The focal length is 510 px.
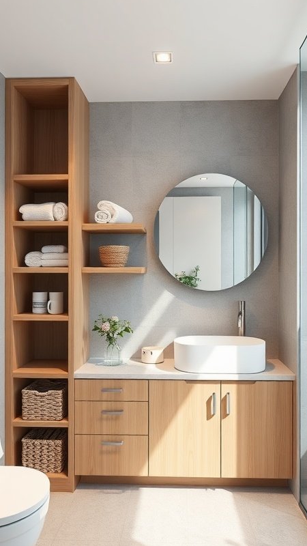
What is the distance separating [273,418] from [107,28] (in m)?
2.28

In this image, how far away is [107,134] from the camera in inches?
140

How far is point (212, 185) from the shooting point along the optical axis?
3.49 m

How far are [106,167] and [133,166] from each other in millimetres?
188

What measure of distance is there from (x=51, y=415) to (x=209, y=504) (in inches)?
41.9

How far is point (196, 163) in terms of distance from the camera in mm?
3528

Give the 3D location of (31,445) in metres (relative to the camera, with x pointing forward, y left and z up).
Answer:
(3.10, 0.75, -1.05)

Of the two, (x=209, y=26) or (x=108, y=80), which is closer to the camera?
(x=209, y=26)

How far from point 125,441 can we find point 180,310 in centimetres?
96

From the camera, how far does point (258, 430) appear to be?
3004 mm

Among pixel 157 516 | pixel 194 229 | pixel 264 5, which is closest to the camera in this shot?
pixel 264 5

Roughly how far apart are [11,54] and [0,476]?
213cm

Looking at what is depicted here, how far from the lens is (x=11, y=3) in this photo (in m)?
2.27

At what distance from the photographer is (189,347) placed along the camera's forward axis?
3.02 metres

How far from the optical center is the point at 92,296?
3565mm

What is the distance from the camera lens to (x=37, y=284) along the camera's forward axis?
354cm

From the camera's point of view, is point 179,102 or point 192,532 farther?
point 179,102

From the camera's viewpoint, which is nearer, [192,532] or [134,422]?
[192,532]

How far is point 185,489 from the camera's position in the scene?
3120 millimetres

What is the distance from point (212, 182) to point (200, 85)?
62 cm

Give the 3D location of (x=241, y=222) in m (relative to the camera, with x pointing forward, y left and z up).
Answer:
(3.47, -0.60, 0.34)

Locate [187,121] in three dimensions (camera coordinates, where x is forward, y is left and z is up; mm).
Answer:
(3520, -234, 1032)

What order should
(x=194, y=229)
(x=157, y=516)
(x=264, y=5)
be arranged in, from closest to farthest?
(x=264, y=5), (x=157, y=516), (x=194, y=229)
